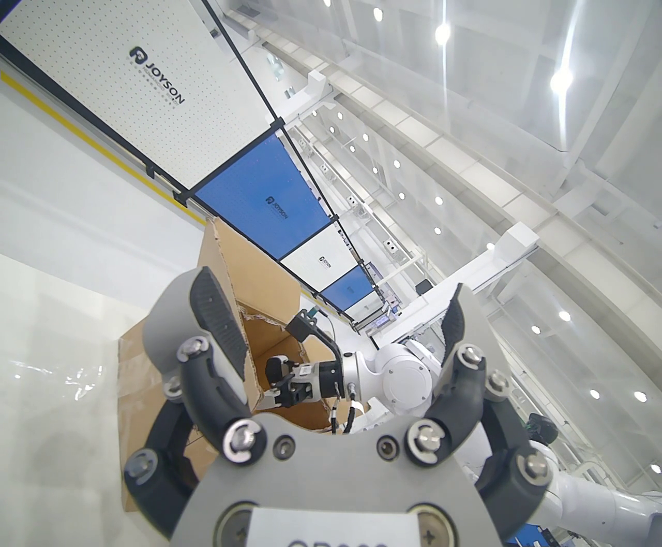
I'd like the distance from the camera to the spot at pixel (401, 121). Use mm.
around 7371 millimetres
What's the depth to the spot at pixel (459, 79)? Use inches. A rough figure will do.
around 220 inches
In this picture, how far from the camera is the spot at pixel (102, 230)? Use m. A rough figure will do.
around 1.23 metres
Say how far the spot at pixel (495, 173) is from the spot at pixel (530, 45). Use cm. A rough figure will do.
around 279 centimetres
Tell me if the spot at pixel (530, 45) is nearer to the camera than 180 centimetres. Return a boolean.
false
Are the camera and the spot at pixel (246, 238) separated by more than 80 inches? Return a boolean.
true
